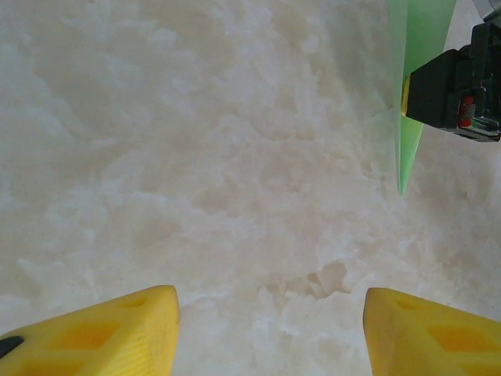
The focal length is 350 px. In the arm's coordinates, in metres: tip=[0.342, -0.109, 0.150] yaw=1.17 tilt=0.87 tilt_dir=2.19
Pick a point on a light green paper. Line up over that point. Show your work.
Light green paper: at (420, 3)
Spot straight below the gripper: (150, 283)
Offset right in the picture: about 0.195 m
Offset up in the picture: about 0.239 m
Picture right, in the arm's axes = (cos(yaw), sin(yaw)) = (cos(1.17), sin(1.17)) = (0.390, 0.921)
Picture up, in the arm's axes = (-sin(yaw), cos(yaw)) = (-0.921, 0.390)
Move = offset right * picture right + offset up * picture up = 0.195 * (0.390, 0.921) + 0.239 * (-0.921, 0.390) = (-0.144, 0.273) m
Goal = tip + move = (0.342, -0.109) + (-0.144, 0.273) = (0.198, 0.164) m
Length of the move = sqrt((-0.144)^2 + 0.273^2) = 0.309 m
Lined up to begin with (within 0.02 m)? 0.309 >= 0.02, so no
